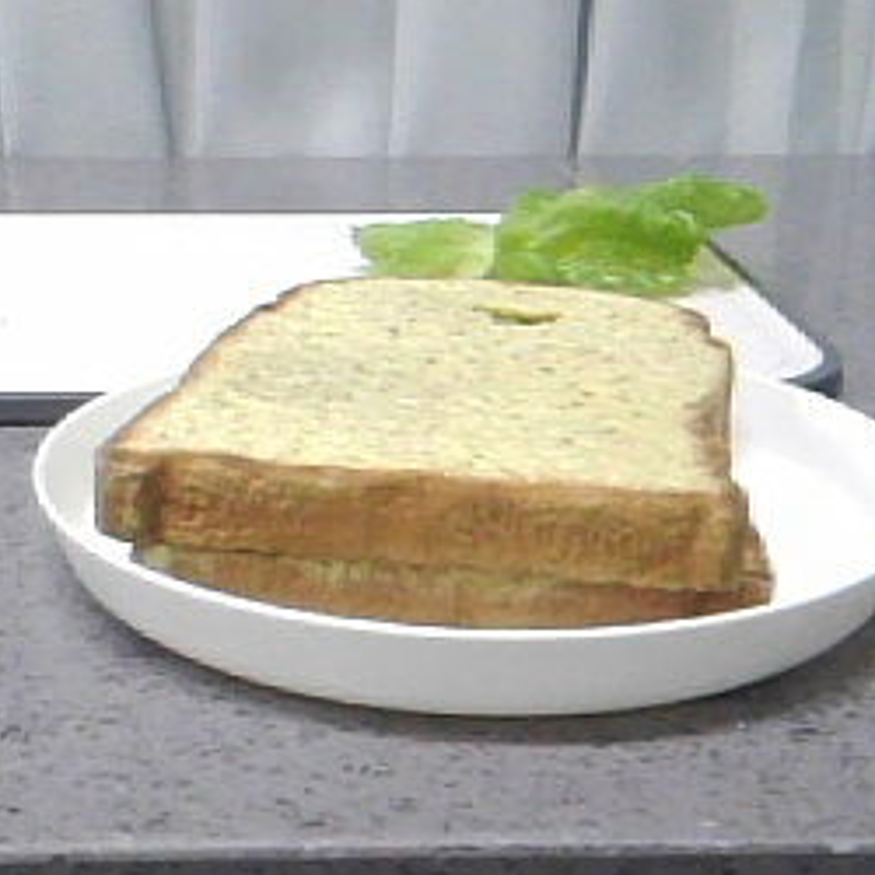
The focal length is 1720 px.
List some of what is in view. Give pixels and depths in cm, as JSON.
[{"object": "green lettuce leaf", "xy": [635, 229], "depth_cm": 54.2}, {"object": "white round plate", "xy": [827, 488], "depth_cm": 38.3}]
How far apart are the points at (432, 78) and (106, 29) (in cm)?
15.7
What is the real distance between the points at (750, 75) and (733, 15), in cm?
3.0
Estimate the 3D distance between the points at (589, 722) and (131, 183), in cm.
61.9
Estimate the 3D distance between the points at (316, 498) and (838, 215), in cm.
66.2
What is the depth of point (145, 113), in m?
0.839
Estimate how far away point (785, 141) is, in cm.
85.6
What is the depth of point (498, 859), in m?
0.263
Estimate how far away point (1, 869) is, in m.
0.261
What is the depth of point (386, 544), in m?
0.303
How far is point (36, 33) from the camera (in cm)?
81.3
